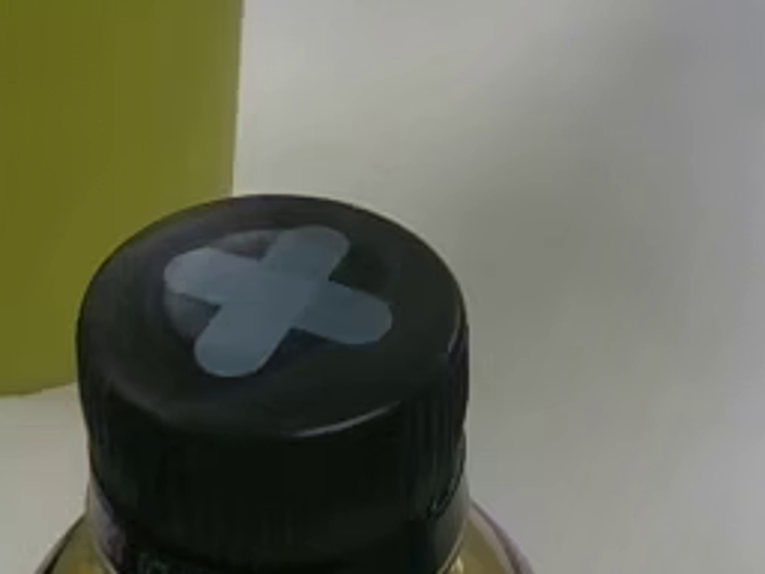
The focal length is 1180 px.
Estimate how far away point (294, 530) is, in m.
0.08
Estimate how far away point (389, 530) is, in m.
0.09
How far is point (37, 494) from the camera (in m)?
0.35
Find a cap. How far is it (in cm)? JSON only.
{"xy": [252, 417], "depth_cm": 8.0}
